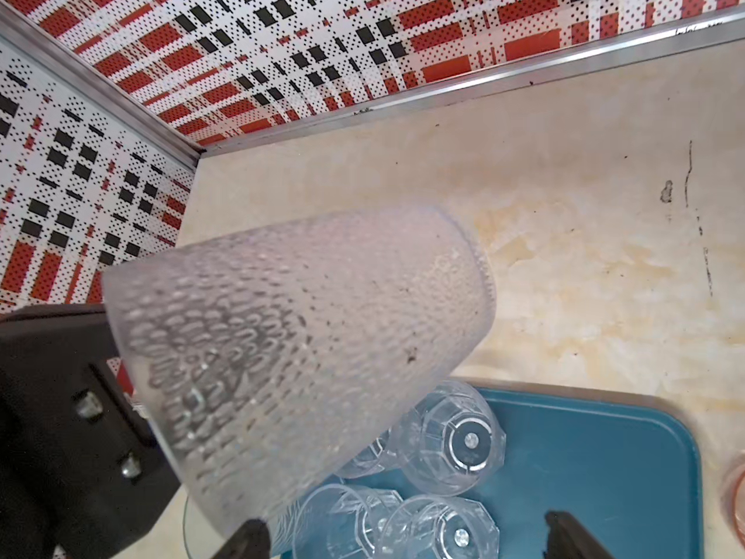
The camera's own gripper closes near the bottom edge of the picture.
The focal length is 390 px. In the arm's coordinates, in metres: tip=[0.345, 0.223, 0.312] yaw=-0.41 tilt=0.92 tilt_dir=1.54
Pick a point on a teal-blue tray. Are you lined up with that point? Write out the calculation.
Teal-blue tray: at (603, 462)
Going straight down, the gripper lands at: (552, 509)
Error right in the image ≈ 0.047 m
Error up in the image ≈ 0.036 m
Image right, in the arm's axes = (cos(yaw), sin(yaw)) = (cos(-0.41), sin(-0.41)) = (0.917, -0.399)
Image up, in the arm's axes = (-sin(yaw), cos(yaw)) = (0.399, 0.917)
Move = error right × image right + error up × image up = 0.047 × (0.917, -0.399) + 0.036 × (0.399, 0.917) = (0.057, 0.014) m
Target = tip + move = (0.345, 0.223) + (0.057, 0.014) = (0.402, 0.237) m
Distance to move = √(0.057² + 0.014²) = 0.059 m
Lined up (within 0.02 m)? 0.059 ≥ 0.02, so no
